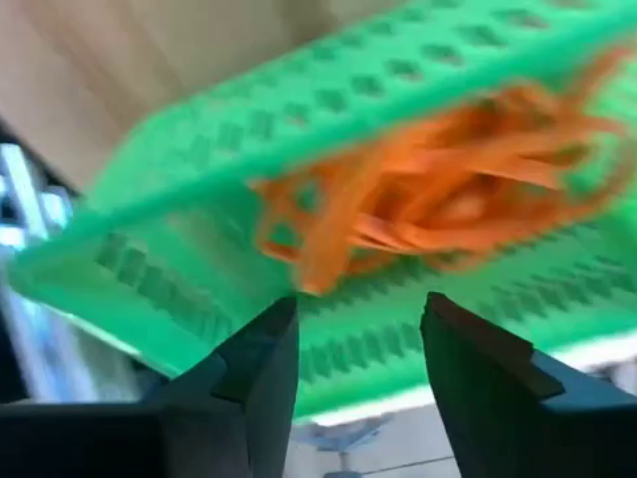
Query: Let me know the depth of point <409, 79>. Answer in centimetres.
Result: Roughly 7.2cm from the viewpoint.
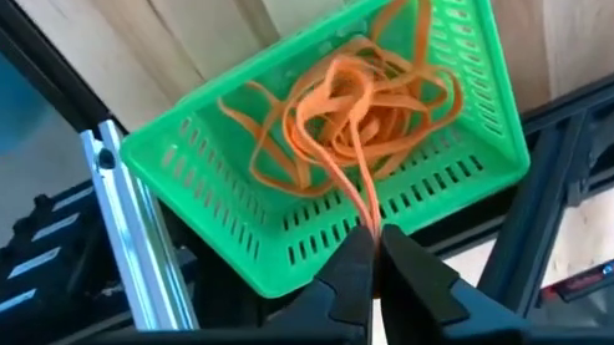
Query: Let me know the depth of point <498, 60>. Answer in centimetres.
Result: Roughly 15.7cm from the viewpoint.
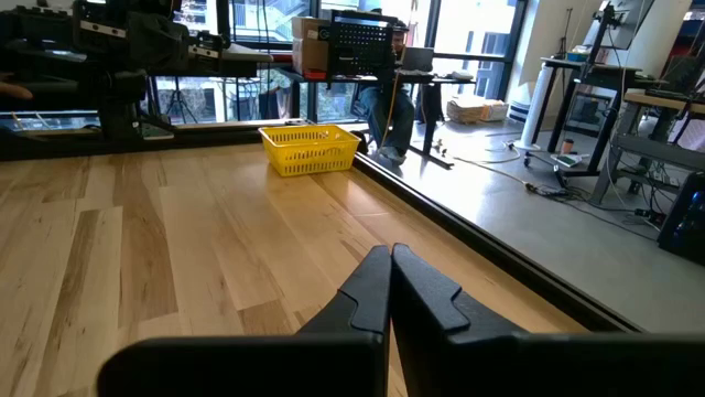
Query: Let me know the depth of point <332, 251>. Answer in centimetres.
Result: Roughly 40.4cm from the viewpoint.
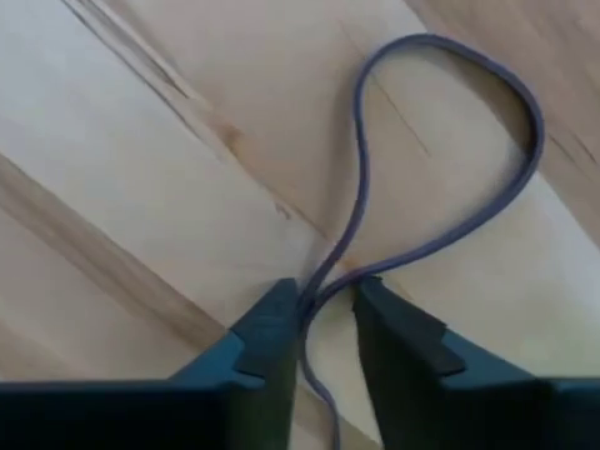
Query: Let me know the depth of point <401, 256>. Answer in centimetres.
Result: Roughly 10.7cm from the viewpoint.
